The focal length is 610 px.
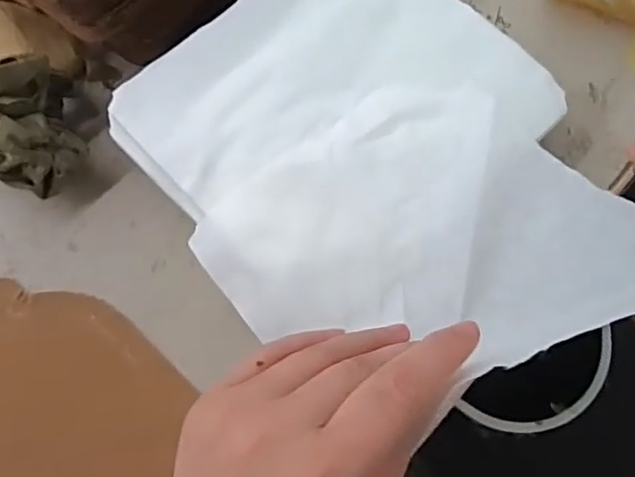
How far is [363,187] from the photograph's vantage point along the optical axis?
0.359 metres

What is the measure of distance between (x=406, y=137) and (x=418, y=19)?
92mm

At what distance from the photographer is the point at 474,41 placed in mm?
390

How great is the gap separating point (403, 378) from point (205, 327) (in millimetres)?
200

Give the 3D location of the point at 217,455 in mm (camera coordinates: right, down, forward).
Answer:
(-34, 75, 224)

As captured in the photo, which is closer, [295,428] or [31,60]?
[295,428]

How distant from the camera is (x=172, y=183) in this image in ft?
1.251

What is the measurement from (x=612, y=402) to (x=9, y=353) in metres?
0.722

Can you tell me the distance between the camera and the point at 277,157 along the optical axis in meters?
0.371

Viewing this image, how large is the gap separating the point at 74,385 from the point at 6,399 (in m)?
0.039

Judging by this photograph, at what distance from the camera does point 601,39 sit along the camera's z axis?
1.432 feet

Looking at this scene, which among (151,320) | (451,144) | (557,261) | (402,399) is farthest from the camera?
(151,320)

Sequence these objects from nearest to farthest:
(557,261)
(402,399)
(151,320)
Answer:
(402,399), (557,261), (151,320)

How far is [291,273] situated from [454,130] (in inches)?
5.17

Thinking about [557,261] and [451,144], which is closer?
[557,261]

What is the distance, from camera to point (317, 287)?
0.342 metres

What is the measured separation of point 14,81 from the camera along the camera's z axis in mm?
399

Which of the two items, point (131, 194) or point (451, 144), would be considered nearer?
point (451, 144)

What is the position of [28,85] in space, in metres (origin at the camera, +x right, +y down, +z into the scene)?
(-0.187, -0.101, 0.406)

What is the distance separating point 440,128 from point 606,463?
2.127 ft

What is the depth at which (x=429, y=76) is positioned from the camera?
0.381m

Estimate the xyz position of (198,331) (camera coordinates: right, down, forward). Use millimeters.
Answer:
(-72, 56, 391)

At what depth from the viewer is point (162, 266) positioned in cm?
41.6
